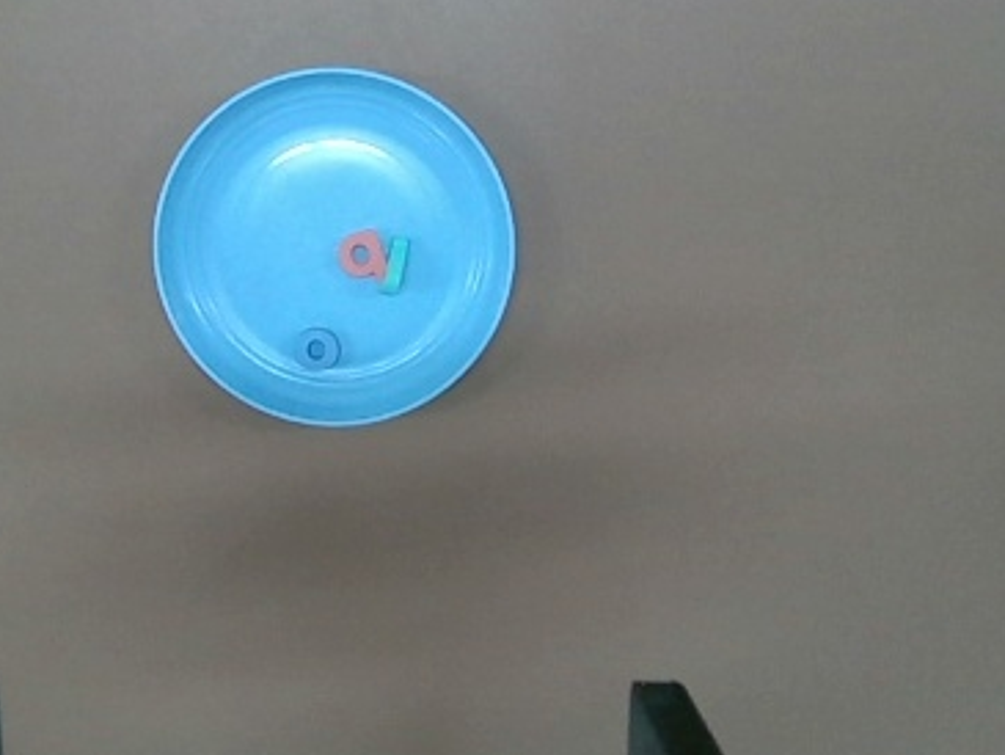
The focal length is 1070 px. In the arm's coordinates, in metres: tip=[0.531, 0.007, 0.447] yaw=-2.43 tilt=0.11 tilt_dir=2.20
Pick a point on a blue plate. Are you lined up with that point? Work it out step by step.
Blue plate: pixel (337, 246)
Where the gripper would land: (374, 255)
Error right in the picture ≈ -0.021 m
Error up in the picture ≈ 0.005 m
Picture right, in the arm's axes = (cos(yaw), sin(yaw)) = (cos(-2.43), sin(-2.43)) = (-0.757, -0.653)
Picture up, in the arm's axes = (-sin(yaw), cos(yaw)) = (0.653, -0.757)
Move = error right × picture right + error up × picture up = -0.021 × (-0.757, -0.653) + 0.005 × (0.653, -0.757) = (0.019, 0.010) m
Goal = tip + move = (0.531, 0.007) + (0.019, 0.010) = (0.550, 0.017) m
Distance to move = √(0.019² + 0.010²) = 0.021 m
Lined up (within 0.02 m)? 0.021 ≥ 0.02, so no
